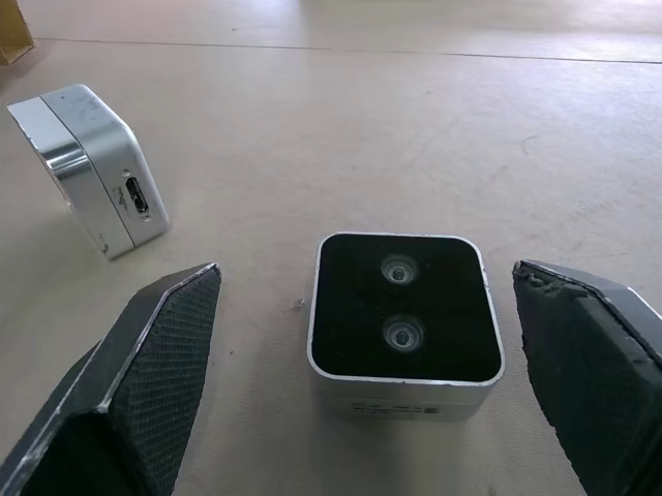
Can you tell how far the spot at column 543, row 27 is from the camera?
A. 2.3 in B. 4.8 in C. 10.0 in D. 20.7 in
C
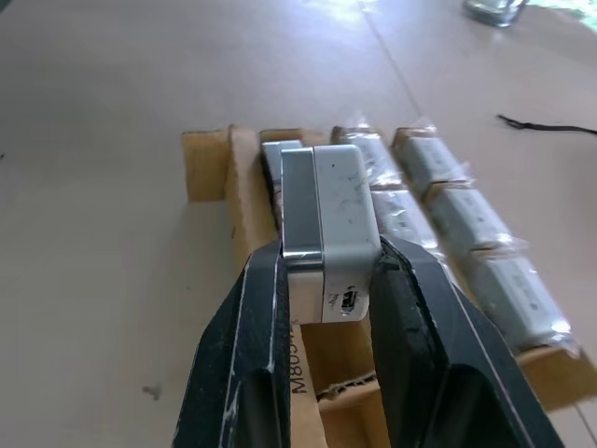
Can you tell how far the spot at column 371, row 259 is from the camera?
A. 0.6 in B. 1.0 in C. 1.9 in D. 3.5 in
D
